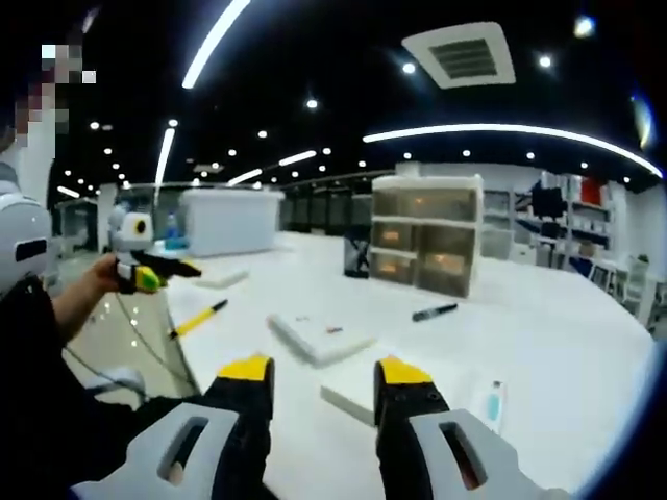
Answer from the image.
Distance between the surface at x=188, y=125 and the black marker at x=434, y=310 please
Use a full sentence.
The vector from the surface at x=188, y=125 to the black marker at x=434, y=310 has a length of 466.7 cm.
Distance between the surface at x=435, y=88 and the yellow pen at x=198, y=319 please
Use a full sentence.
The vector from the surface at x=435, y=88 to the yellow pen at x=198, y=319 has a length of 340.6 cm.
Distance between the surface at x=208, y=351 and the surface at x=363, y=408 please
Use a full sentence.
The vector from the surface at x=208, y=351 to the surface at x=363, y=408 has a length of 17.0 cm.
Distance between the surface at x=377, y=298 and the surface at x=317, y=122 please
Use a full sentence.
The vector from the surface at x=377, y=298 to the surface at x=317, y=122 has a length of 410.4 cm.
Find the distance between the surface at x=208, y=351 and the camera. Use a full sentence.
The depth of the surface at x=208, y=351 is 20.0 cm.
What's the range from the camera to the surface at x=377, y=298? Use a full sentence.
Seen from the camera, the surface at x=377, y=298 lies at a depth of 38.6 cm.
